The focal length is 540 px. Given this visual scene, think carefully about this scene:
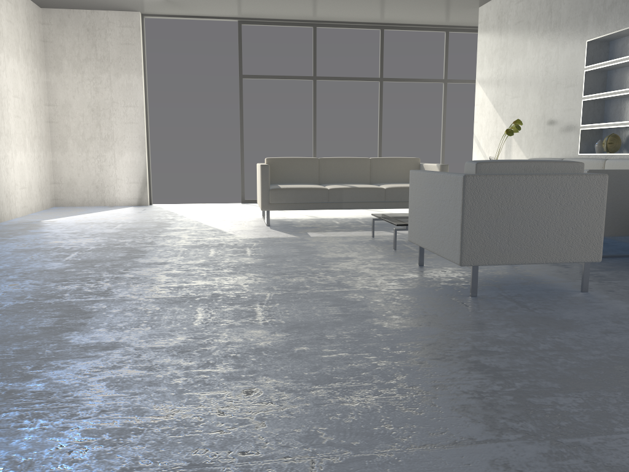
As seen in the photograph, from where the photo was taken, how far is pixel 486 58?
6629 mm

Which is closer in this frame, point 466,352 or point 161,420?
point 161,420

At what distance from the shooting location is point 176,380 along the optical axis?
65.7 inches

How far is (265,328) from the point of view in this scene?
2.17 metres

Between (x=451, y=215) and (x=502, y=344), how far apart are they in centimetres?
86

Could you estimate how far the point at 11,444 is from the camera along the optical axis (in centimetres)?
130

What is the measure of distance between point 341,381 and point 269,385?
220 mm

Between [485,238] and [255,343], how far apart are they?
1257 mm

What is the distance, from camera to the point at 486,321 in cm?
226

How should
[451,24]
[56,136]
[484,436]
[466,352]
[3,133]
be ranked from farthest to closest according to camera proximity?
1. [451,24]
2. [56,136]
3. [3,133]
4. [466,352]
5. [484,436]

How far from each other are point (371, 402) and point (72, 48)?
694 cm

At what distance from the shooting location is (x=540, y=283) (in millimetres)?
2933

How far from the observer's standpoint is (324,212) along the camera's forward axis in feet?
21.3

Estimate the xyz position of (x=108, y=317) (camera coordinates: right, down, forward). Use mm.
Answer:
(-877, 346, 2318)

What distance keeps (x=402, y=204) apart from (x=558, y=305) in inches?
118

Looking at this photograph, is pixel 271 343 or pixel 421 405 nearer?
pixel 421 405

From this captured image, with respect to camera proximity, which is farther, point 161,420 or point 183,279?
point 183,279

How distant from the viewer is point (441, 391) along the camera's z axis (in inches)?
62.9

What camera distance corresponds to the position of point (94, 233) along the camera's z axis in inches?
187

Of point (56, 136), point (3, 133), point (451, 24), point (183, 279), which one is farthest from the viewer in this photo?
point (451, 24)

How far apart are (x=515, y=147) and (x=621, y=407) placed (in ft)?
16.2

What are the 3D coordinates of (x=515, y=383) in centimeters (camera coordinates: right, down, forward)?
(61, 45, 165)

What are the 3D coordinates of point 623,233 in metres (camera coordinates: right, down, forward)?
(2.04, -0.02, 3.60)
